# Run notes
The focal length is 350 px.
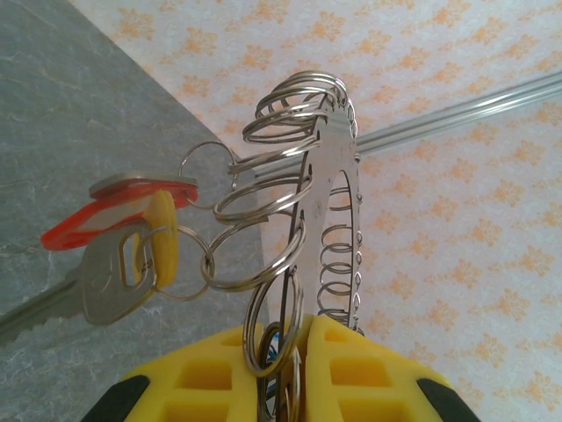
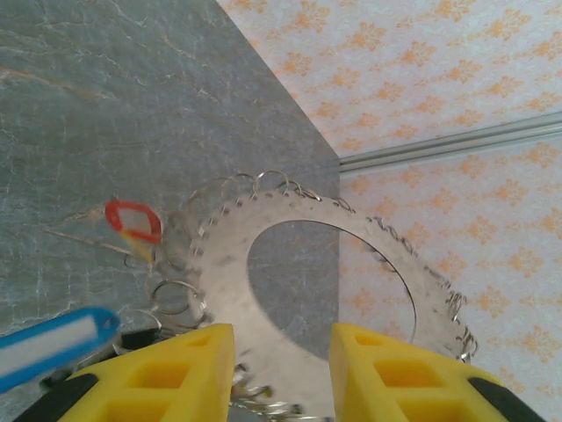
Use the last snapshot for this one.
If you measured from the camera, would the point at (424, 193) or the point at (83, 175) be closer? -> the point at (83, 175)
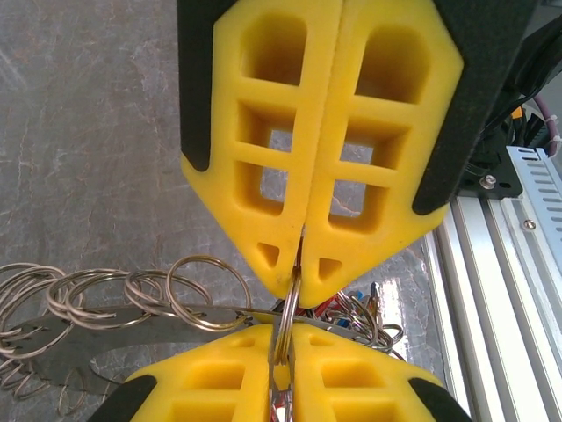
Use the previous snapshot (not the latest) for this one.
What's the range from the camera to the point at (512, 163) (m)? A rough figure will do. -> 0.70 m
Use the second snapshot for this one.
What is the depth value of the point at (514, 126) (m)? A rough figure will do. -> 0.70 m
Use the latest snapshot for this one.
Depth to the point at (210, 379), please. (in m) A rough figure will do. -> 0.07 m
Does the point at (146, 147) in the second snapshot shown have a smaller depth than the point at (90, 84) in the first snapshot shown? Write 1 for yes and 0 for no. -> 1
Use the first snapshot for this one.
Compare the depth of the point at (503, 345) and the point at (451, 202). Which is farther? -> the point at (451, 202)
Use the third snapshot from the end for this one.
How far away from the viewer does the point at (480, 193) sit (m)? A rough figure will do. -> 0.71 m
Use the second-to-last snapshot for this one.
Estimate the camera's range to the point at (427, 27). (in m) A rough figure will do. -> 0.52 m
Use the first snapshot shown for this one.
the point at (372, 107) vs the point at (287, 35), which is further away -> the point at (372, 107)
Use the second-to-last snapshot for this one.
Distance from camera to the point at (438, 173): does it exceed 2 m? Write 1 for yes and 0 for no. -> 0
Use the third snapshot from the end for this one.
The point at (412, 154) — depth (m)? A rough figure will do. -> 0.79 m
